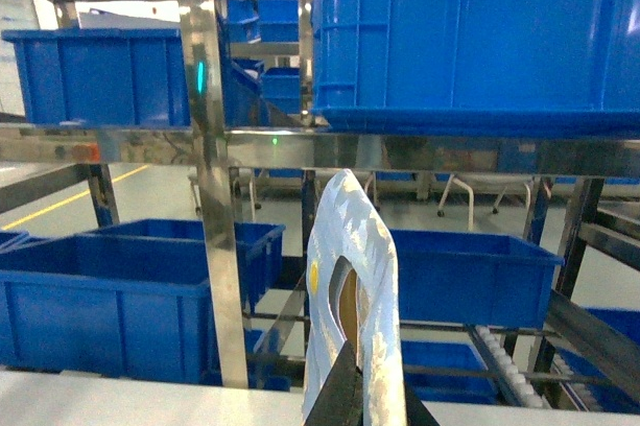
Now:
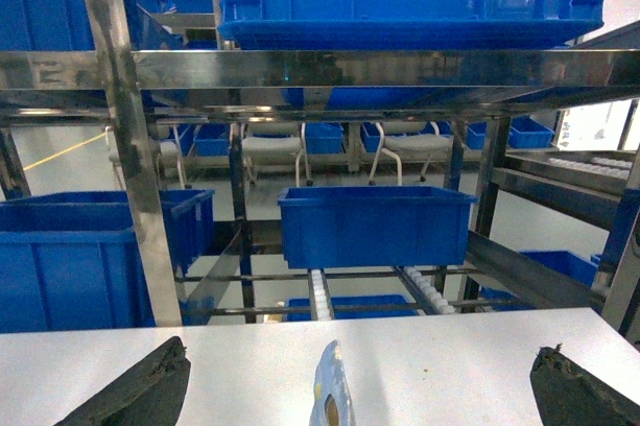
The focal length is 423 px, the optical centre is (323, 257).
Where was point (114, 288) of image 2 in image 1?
[186, 339]
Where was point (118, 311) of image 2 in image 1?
[188, 361]
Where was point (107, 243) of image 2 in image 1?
[183, 297]
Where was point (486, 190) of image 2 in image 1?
[572, 242]
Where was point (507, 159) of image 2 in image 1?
[598, 214]
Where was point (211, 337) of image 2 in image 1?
[274, 405]
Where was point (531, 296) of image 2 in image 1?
[625, 379]
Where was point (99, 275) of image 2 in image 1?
[174, 325]
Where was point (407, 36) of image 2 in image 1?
[509, 121]
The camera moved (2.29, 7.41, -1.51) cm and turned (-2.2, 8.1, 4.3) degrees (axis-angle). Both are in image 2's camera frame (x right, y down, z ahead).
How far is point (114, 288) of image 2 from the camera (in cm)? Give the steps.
Same point in image 1: (186, 339)
Lens distortion: small
With the camera's turn undone = (186, 339) rotated by (2.2, -8.1, -4.3) degrees = (124, 339)
Shift in y = 339 − 288 = 51 px
Pixels from centre = 339 − 257 = 82 px
Depth = (focal length × move down − pixels from centre × move ahead) ÷ shift = (423 × 7.41 − 82 × (-1.51)) ÷ 51 = (3134.43 − (-123.82)) ÷ 51 = 3258.25 ÷ 51 = 63.9 cm
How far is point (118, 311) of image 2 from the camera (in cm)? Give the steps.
Same point in image 1: (188, 361)
Lens distortion: small
With the camera's turn undone = (188, 361) rotated by (2.2, -8.1, -4.3) degrees = (128, 362)
Shift in y = 362 − 311 = 51 px
Pixels from centre = 362 − 257 = 105 px
Depth = (focal length × move down − pixels from centre × move ahead) ÷ shift = (423 × 7.41 − 105 × (-1.51)) ÷ 51 = (3134.43 − (-158.55)) ÷ 51 = 3292.98 ÷ 51 = 64.6 cm
